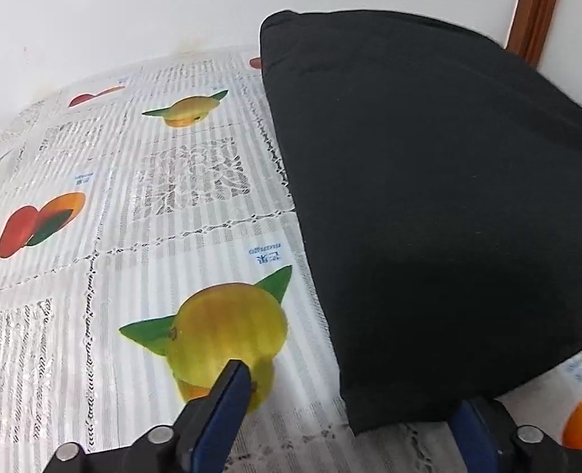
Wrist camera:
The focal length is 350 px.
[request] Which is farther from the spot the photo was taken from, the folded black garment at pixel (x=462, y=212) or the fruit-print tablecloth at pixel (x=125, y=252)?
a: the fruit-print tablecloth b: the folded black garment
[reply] a
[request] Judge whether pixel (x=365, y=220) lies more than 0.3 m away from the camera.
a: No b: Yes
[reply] a
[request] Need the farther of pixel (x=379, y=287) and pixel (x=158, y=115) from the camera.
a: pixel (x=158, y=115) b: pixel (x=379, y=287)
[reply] a
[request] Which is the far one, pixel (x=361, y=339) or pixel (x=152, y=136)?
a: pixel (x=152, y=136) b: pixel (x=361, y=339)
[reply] a
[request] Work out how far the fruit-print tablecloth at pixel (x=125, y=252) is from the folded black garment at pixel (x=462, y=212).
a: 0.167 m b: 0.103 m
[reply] a
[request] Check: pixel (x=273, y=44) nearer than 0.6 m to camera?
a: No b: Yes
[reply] b
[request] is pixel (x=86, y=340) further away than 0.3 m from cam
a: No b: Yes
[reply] a
